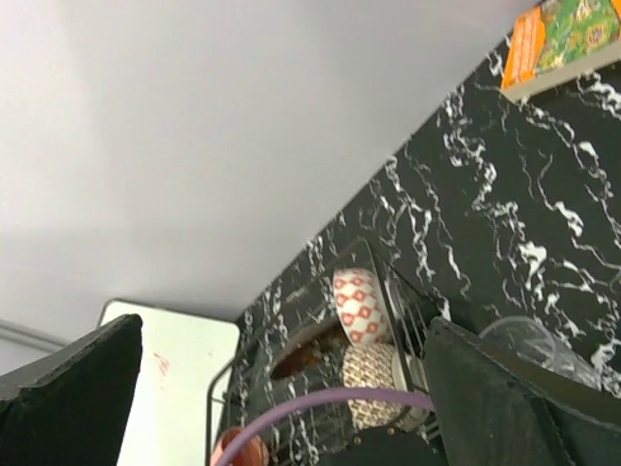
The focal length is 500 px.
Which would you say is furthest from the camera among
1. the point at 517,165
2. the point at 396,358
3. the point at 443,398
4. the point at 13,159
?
the point at 13,159

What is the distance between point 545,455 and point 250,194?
0.845 metres

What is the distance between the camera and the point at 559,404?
0.269 ft

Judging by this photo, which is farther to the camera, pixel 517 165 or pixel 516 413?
pixel 517 165

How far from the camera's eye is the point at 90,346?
112 millimetres

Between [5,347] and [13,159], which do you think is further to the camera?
[5,347]

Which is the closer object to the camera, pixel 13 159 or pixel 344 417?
pixel 344 417

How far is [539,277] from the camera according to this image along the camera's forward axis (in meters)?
0.548

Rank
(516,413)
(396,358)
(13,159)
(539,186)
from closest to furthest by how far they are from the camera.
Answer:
(516,413) < (396,358) < (539,186) < (13,159)

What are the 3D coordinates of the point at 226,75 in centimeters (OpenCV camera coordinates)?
(-12.6, -23.5, 75.2)

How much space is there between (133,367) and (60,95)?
72.0cm

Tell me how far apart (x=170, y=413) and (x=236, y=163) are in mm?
498

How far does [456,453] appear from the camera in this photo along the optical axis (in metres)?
0.118

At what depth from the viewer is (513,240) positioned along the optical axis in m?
0.598

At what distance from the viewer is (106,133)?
2.573 ft

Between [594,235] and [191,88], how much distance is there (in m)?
0.572

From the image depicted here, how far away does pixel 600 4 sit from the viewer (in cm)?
61.8

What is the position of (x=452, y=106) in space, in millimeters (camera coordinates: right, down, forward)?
(222, -198, 806)

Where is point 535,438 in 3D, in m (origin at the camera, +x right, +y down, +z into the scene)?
(0.037, 0.034, 0.082)

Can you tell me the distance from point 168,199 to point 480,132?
20.73 inches

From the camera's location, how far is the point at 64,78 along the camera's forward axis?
719 mm

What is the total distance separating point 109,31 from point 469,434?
73.1cm

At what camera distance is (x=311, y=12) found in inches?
28.03
